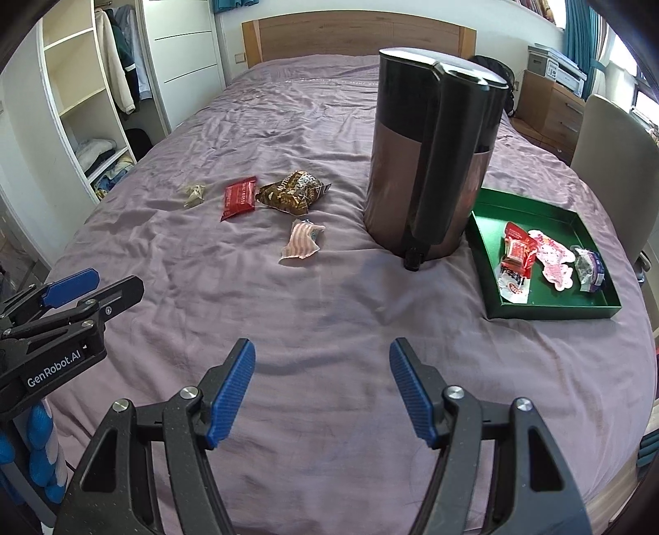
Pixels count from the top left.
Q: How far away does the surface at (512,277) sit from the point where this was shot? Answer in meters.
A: Maybe 0.260 meters.
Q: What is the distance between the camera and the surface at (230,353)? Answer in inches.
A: Depth: 4.1 inches.
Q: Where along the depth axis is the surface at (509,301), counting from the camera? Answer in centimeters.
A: About 24.5 centimeters from the camera.
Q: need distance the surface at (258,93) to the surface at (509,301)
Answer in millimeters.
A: Roughly 1186 millimeters in a straight line.
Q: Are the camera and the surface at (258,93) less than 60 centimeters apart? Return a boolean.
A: False
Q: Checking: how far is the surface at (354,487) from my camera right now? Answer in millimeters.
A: Its depth is about 156 millimeters.
